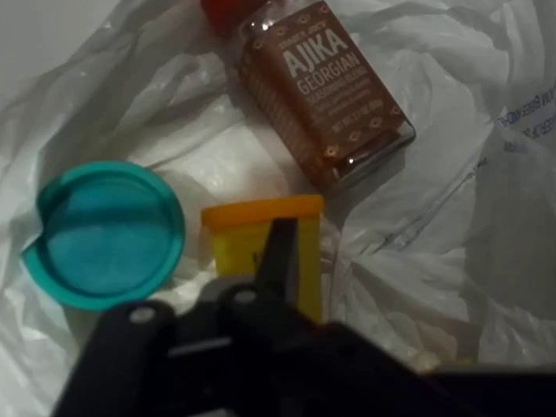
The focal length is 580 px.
The real-world width of the teal cup located at (108, 234) is close to 5 centimeters.
Of the bottle located at (321, 86) and the teal cup located at (108, 234), the more distant from the viewpoint is the bottle.
